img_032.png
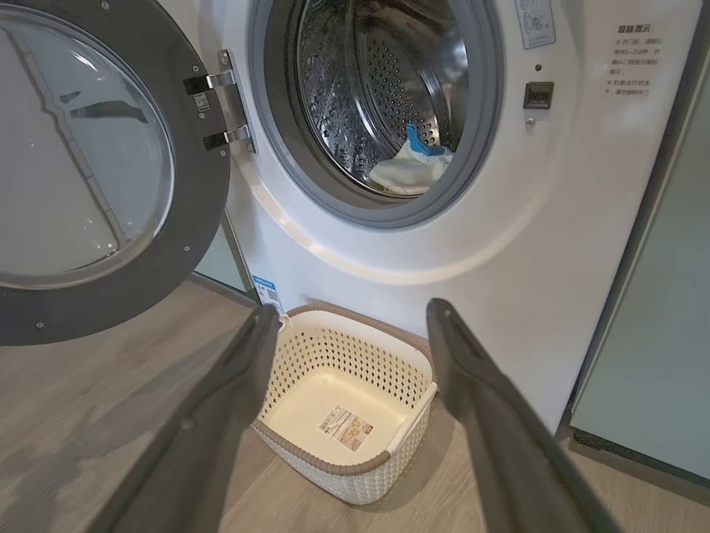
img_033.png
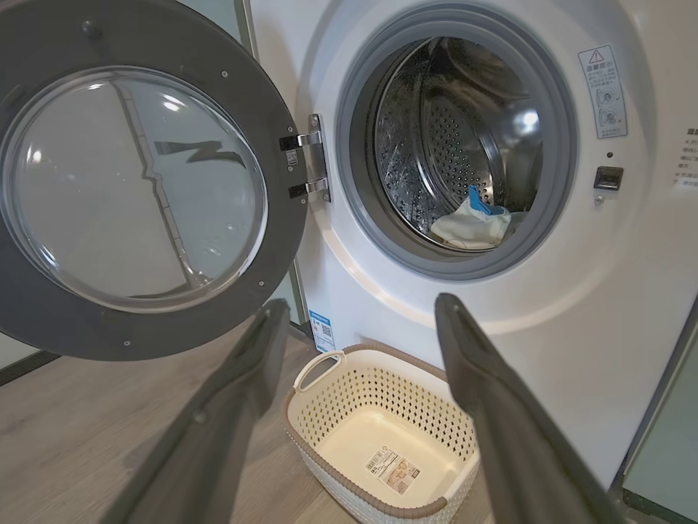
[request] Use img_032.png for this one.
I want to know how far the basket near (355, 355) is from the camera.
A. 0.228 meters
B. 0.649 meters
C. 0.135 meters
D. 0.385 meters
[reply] B
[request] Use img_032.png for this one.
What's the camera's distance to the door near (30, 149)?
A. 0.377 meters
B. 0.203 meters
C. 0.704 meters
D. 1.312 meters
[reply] A
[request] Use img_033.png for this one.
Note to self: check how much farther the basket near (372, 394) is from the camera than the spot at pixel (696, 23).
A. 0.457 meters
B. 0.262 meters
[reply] A
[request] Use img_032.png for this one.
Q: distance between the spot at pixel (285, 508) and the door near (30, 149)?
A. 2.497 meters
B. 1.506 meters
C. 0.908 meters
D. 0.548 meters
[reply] D
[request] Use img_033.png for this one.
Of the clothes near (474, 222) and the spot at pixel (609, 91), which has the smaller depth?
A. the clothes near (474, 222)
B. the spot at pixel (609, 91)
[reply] B
